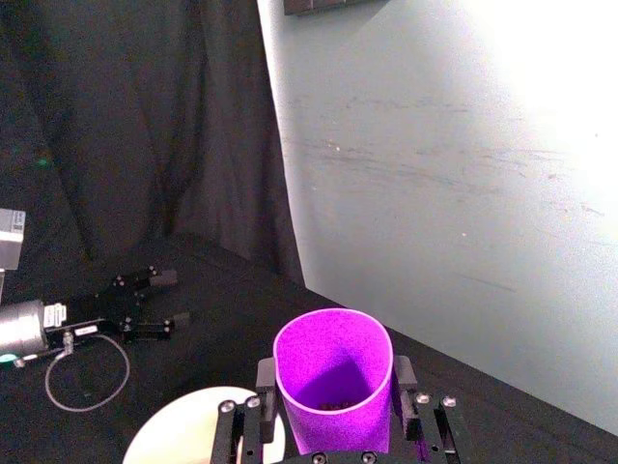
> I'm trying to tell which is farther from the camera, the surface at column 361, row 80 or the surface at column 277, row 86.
surface at column 277, row 86
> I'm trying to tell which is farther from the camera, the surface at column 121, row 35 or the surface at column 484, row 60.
surface at column 121, row 35
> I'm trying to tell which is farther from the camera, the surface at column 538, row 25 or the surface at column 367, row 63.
surface at column 367, row 63
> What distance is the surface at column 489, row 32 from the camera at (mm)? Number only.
606
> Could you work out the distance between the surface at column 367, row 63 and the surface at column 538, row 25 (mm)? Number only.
313
